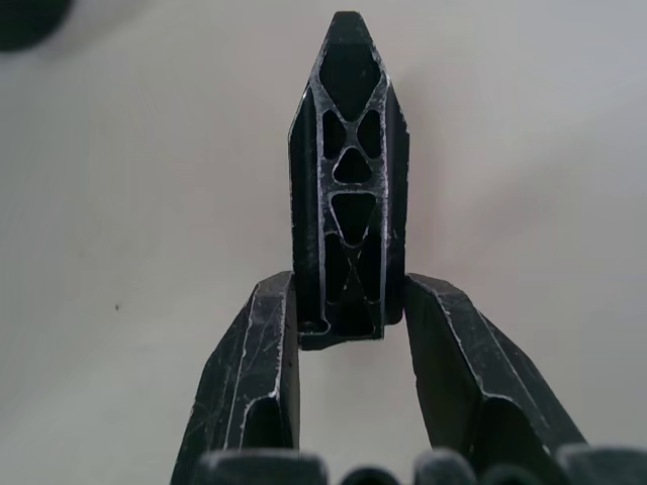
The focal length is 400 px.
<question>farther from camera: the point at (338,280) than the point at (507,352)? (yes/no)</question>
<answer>Yes.</answer>
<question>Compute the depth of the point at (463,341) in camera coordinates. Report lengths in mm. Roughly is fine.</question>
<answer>66 mm.</answer>
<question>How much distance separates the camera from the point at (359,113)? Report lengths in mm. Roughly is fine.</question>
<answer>83 mm.</answer>
